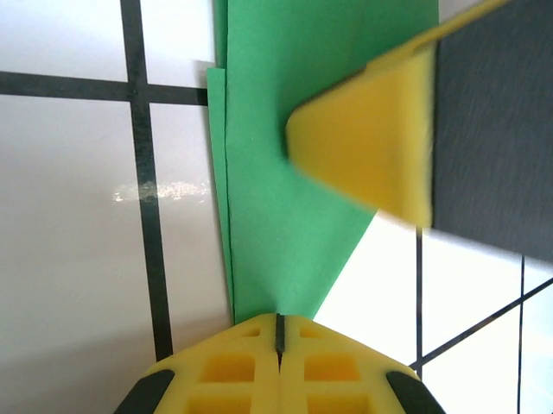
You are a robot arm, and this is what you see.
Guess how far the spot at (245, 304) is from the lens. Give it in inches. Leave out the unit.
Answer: 3.5
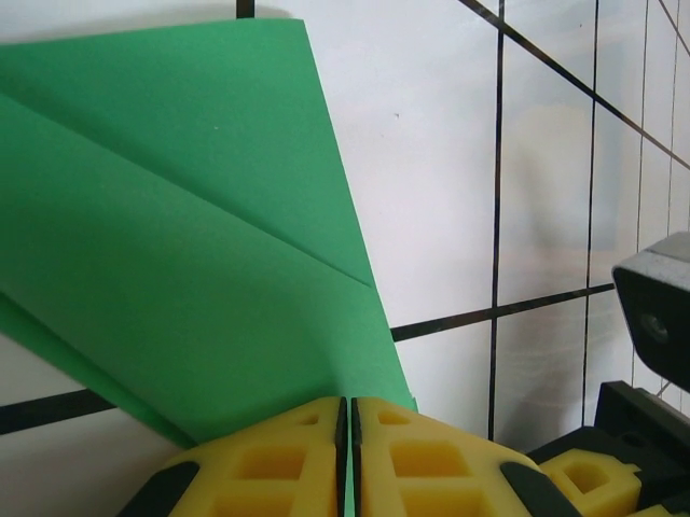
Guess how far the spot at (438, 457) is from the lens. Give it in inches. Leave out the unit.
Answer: 2.8
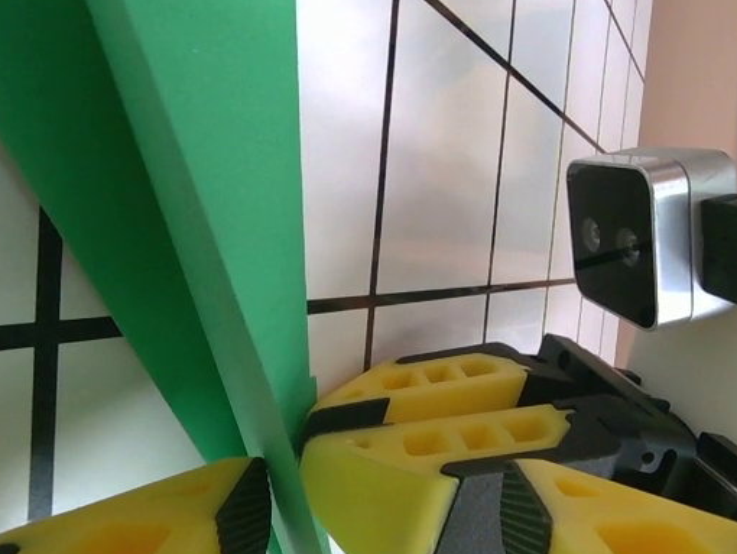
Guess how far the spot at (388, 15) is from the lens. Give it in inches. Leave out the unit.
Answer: 6.6
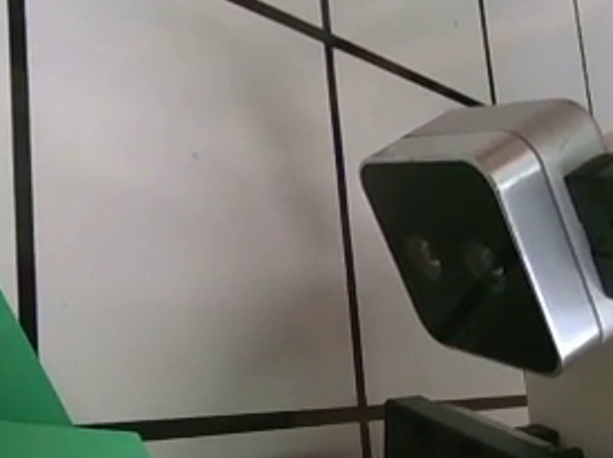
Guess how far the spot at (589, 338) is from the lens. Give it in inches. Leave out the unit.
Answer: 5.8
